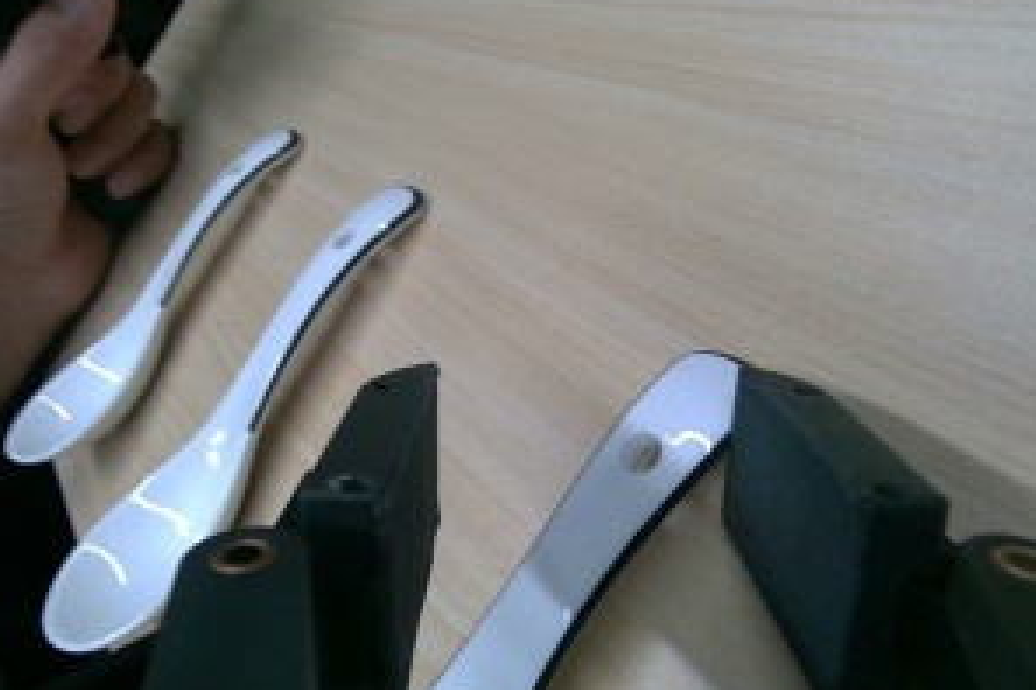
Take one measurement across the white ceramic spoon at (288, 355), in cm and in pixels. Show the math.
Actual span: about 13.2 cm
Endpoints: (65, 650), (414, 190)
Apparent span = sqrt((414 - 65)^2 + (650 - 190)^2) = 577 px
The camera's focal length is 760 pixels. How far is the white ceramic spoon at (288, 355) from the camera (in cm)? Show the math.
Distance from the camera = focal length * actual span / apparent span = 760 * 13.2 / 577 = 17.4 cm
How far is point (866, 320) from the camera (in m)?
0.107
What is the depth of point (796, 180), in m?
0.123
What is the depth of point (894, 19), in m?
0.122
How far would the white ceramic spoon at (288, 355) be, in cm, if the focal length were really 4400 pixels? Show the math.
Distance from the camera = focal length * actual span / apparent span = 4400 * 13.2 / 577 = 100.7 cm
